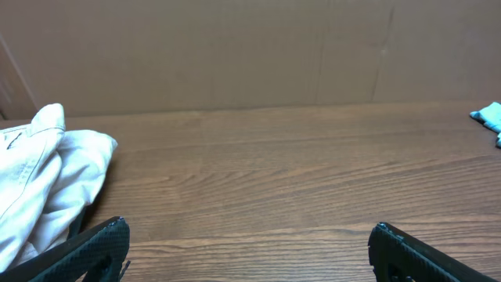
How far is the white garment at column 55, row 160 beyond where the jaws currently end, along the gripper axis?
Answer:
18.0 centimetres or so.
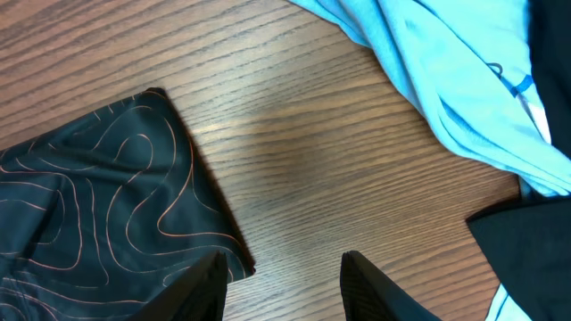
How far is the black garment at column 113, row 215 beyond where the jaws currently end, along the gripper axis?
Answer:
10.8 centimetres or so.
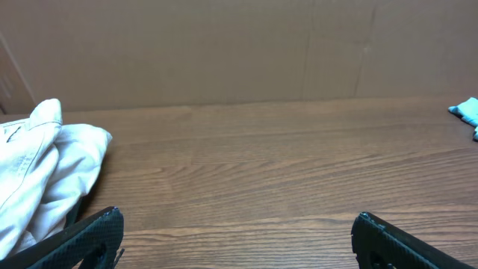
How far is the white garment at column 52, row 153 beyond where the jaws currently end, along the gripper axis?
Answer:
18.0 centimetres or so.
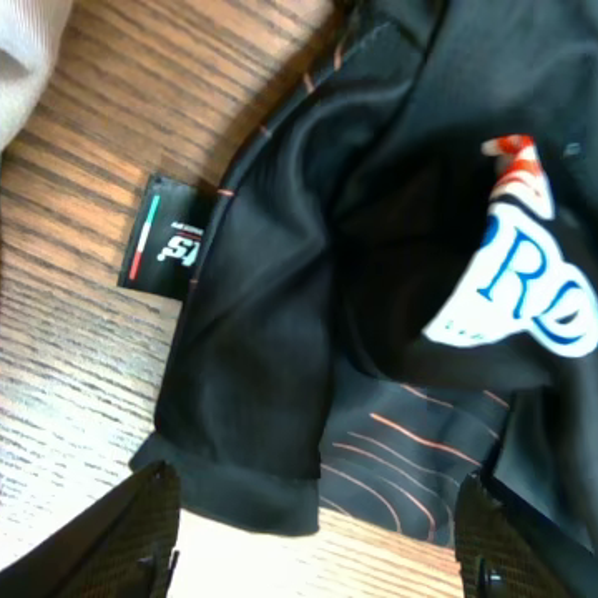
How far is the black garment at column 374, row 238 beyond where the jaws currently end, along the gripper axis?
Answer:
5.6 centimetres or so.
